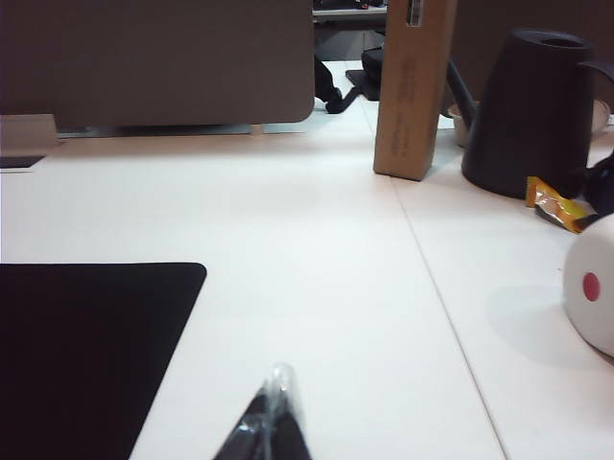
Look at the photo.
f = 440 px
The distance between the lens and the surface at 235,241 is 443 mm.
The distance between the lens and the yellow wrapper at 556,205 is 465 mm.
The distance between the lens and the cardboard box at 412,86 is 518 mm.
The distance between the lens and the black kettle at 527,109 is 482 mm.
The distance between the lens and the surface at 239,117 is 724 mm.
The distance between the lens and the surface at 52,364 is 298 mm.
